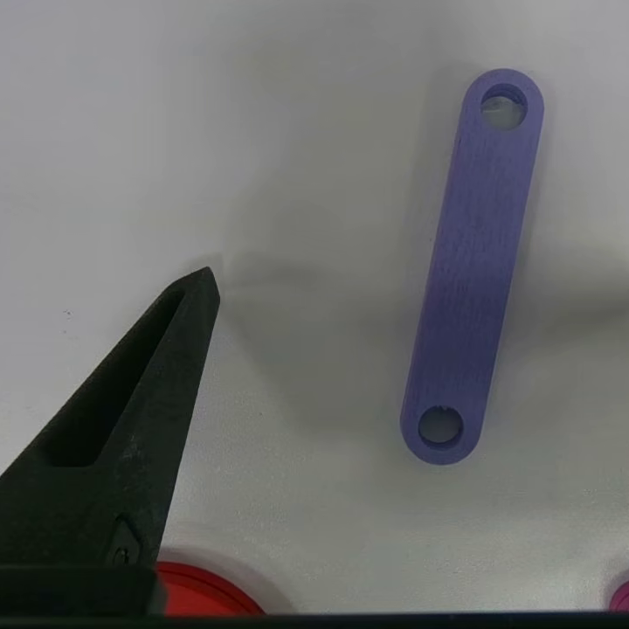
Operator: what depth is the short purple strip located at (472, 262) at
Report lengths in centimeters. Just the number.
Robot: 12.3
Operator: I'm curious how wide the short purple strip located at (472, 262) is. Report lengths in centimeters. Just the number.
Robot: 1.8
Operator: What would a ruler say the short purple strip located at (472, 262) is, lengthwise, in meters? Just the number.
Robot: 0.088
